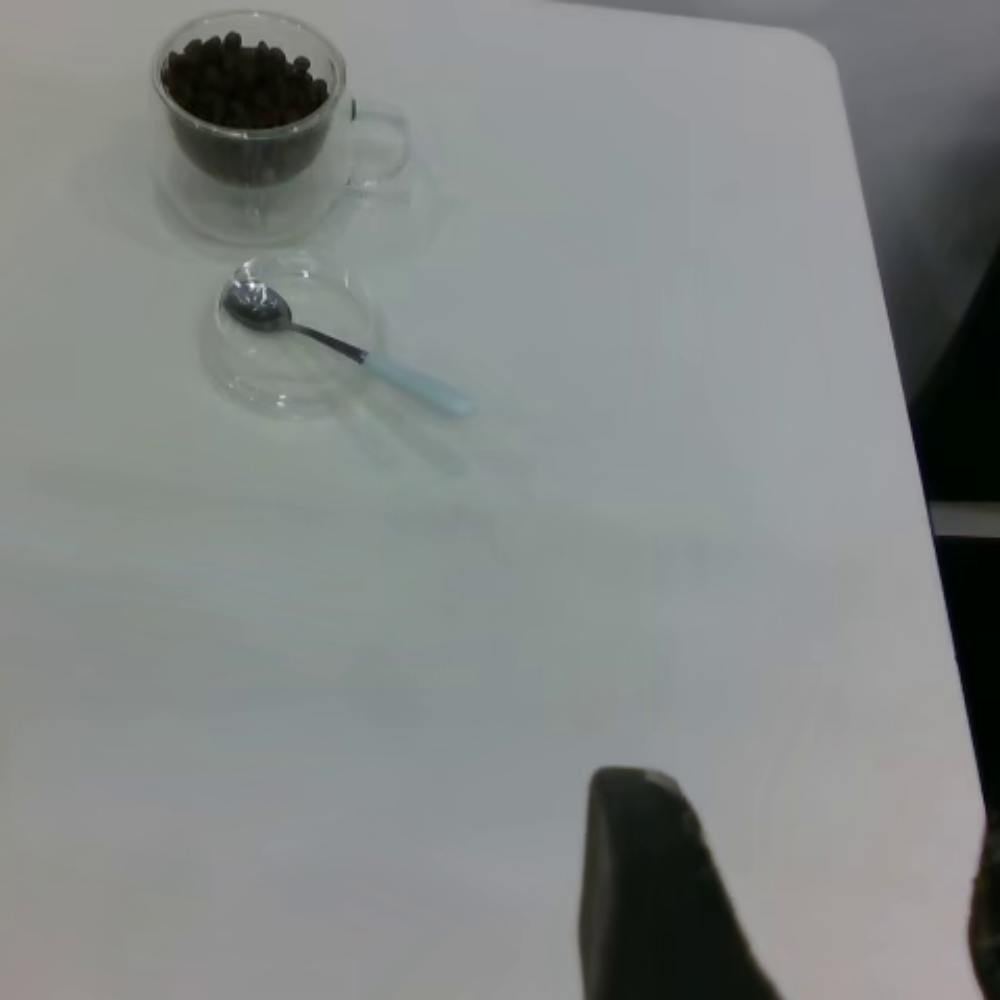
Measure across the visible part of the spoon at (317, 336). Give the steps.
Real size ≈ 12.9 cm
Edge pixels: (225, 290), (469, 412)
Size in the image = √((469 - 225)² + (412 - 290)²) = 273 px
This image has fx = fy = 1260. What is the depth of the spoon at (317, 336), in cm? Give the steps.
Distance from the camera = focal length · real size / size in the image = 1260 · 12.9 / 273 = 59.5 cm
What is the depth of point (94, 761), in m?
0.48
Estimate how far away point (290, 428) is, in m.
0.56
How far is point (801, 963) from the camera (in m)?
0.46
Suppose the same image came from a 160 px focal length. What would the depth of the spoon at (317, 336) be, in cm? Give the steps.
Distance from the camera = focal length · real size / size in the image = 160 · 12.9 / 273 = 7.6 cm
